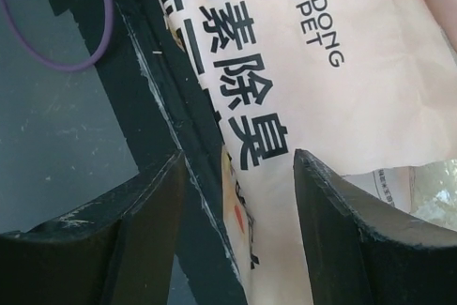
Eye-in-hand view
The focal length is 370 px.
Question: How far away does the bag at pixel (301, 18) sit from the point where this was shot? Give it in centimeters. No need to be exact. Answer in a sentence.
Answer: From where the picture was taken, the bag at pixel (301, 18) is about 16 centimeters away.

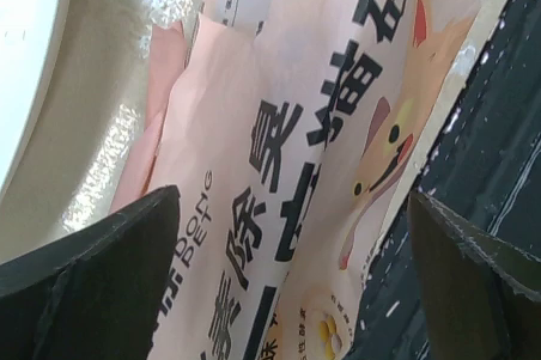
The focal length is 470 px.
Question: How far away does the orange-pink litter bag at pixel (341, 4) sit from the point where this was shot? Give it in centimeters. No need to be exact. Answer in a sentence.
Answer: From where the picture was taken, the orange-pink litter bag at pixel (341, 4) is about 11 centimeters away.

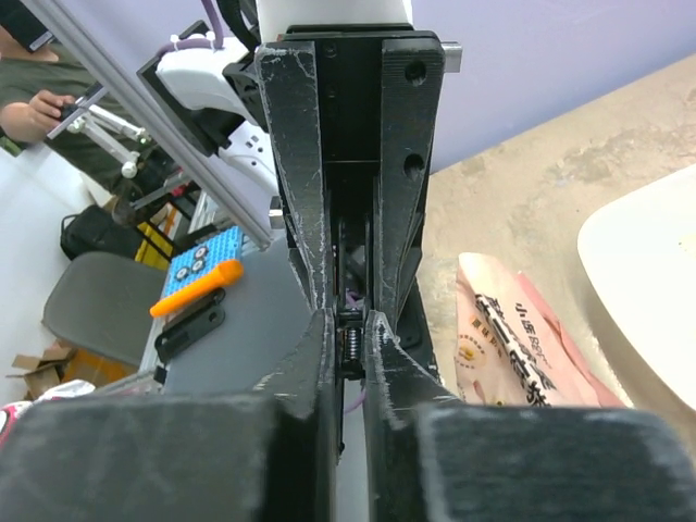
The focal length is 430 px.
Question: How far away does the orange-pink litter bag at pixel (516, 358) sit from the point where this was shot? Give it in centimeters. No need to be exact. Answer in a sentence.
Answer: From where the picture was taken, the orange-pink litter bag at pixel (516, 358) is about 34 centimeters away.

